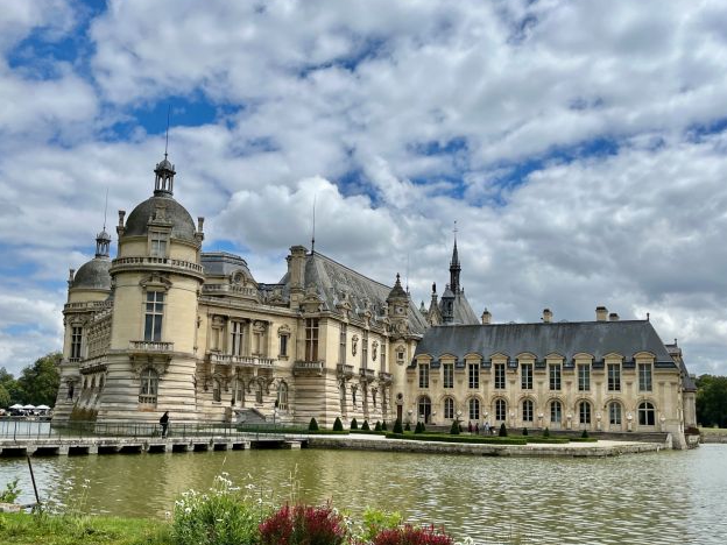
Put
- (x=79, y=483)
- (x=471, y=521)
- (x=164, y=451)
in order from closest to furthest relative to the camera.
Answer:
(x=471, y=521), (x=79, y=483), (x=164, y=451)

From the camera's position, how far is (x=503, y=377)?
69.2 meters

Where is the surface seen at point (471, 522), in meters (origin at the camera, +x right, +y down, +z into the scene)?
(2.59, 6.03, 17.78)

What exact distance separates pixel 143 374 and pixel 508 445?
78.3 ft

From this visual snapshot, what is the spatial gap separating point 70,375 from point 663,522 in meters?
55.7

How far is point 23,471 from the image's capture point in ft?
90.6

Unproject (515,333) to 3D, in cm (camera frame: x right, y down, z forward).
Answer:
(1435, 584, 7076)

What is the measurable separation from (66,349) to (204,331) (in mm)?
18315

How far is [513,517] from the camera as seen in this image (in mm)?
18910

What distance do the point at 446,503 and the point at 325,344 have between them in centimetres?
3848

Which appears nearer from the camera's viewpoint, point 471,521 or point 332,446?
point 471,521

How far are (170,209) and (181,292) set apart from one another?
5.94m

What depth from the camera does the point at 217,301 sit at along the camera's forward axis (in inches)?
2156

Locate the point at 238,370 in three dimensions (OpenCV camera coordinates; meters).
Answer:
(-9.47, 7.45, 55.29)

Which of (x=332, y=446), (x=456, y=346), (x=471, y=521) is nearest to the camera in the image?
(x=471, y=521)

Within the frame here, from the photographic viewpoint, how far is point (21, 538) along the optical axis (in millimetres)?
11876

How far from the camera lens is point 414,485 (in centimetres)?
2593

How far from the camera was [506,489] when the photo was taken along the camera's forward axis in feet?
83.2

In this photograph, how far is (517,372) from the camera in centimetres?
6843

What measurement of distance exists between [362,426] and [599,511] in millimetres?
41860

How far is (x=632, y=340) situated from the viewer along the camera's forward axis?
6518 cm

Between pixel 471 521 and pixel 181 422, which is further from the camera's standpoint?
pixel 181 422

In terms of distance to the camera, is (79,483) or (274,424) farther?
(274,424)
